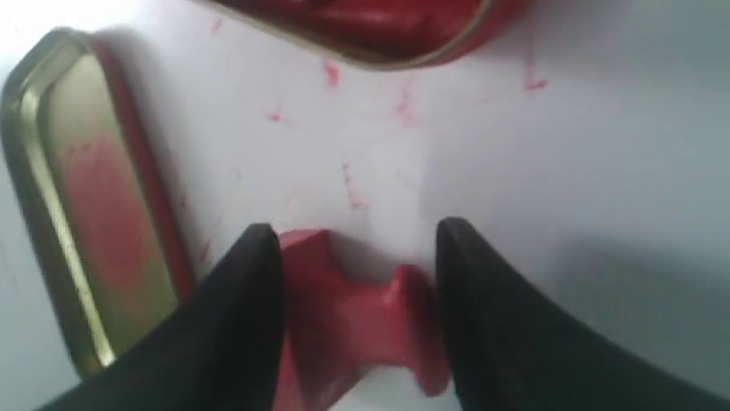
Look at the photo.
(1) Quick one: is the gold lid located at (70, 209) leftward of the tool tip? (yes/no)
Solution: yes
(2) Guess how far the gold lid located at (70, 209) is from the lens. A rough figure will do.
Solution: 9 inches
(3) Is the red stamp located at (352, 329) inside 0.8 inches of the manipulator's finger tips? (yes/no)
Solution: yes
